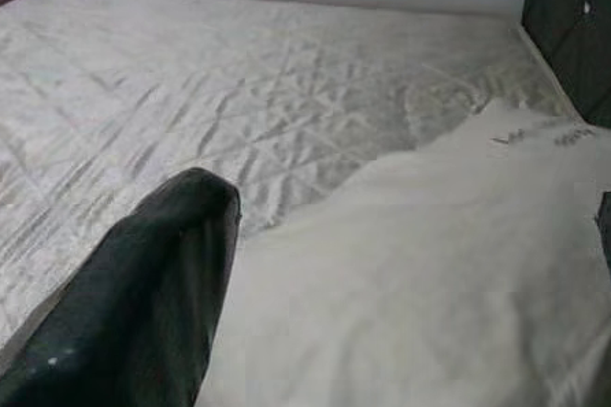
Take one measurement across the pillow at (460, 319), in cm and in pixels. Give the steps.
Physical size ≈ 29.1 cm
Endpoints: (282, 226), (597, 391)
Apparent size = √((597 - 282)² + (391 - 226)²) = 356 px
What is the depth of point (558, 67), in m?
1.146
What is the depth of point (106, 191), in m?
0.736
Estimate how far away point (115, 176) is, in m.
0.764
